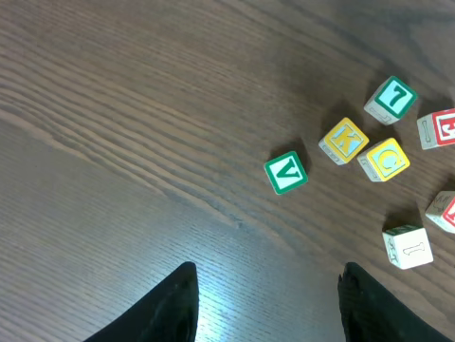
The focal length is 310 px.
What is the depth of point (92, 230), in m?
0.296
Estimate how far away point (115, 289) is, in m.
0.293
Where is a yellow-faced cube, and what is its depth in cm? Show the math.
Location: (383, 161)
Edge pixels: (374, 145), (393, 176)
Apparent span = sqrt((393 - 374)^2 + (176 - 145)^2) = 36 px
True span ≈ 3.2 cm
Depth = focal length * true span / apparent span = 310 * 3.2 / 36 = 27.6 cm
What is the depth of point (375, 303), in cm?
6.8
